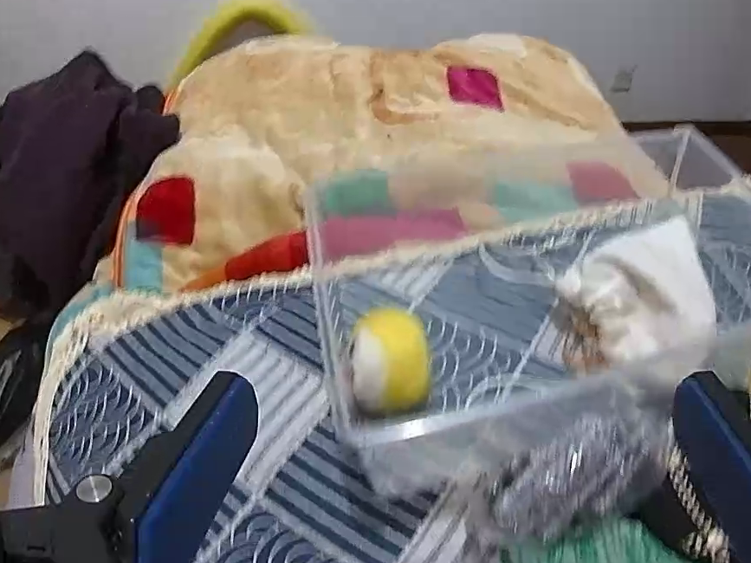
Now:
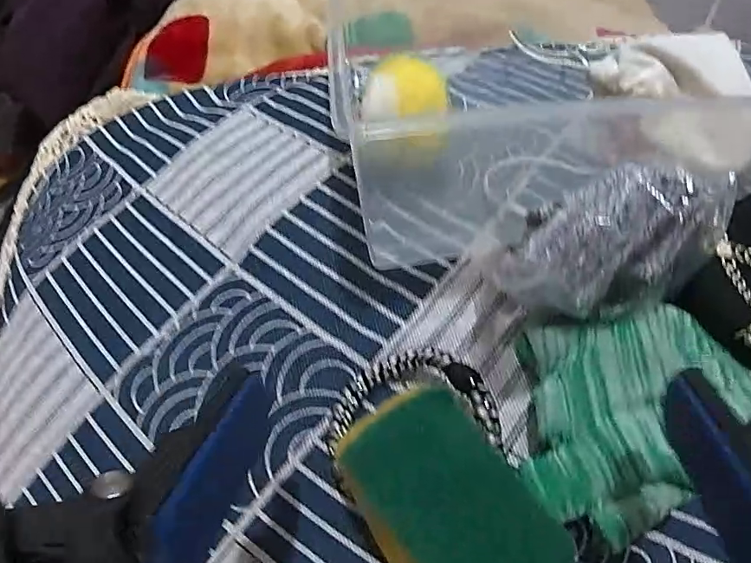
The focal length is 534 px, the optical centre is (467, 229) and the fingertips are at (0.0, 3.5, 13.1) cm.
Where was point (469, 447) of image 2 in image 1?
out of view
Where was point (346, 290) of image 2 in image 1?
[356, 520]
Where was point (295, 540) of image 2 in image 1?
out of view
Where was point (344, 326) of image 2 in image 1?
[358, 551]
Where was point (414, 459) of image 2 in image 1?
out of view
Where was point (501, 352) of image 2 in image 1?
[488, 560]
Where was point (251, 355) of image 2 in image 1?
out of view
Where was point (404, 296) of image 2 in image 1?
[404, 524]
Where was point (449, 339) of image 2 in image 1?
[445, 554]
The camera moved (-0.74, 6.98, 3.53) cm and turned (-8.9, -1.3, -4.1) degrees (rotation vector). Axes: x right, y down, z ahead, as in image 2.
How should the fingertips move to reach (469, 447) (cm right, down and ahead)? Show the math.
Same point in image 1: out of view, so can't triangulate
Depth ≈ 12.1 cm
Right of the camera ≈ 0.1 cm
Down from the camera ≈ 5.3 cm
From the fingertips = (right, down, depth) − fingertips = (0.1, 5.3, 12.1) − (0.0, 3.5, 13.1) = (0.1, 1.8, -1.0) cm
Would closing now pinch that exact spot? maybe
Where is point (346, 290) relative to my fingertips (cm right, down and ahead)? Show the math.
Same point in image 1: (356, 520)
Lens distortion: too large to triangulate
Depth ≈ 19.6 cm
Right of the camera = (x − centre x) × depth / focal length = (346 − 467) × 19.6 / 534 = -4.4 cm
Down from the camera = (y − centre y) × depth / focal length = (290 − 229) × 19.6 / 534 = 2.2 cm
From the fingertips = (right, down, depth) − fingertips = (-4.4, 2.2, 19.6) − (0.0, 3.5, 13.1) = (-4.4, -1.3, 6.5) cm
Would closing now pinch that exact spot? no
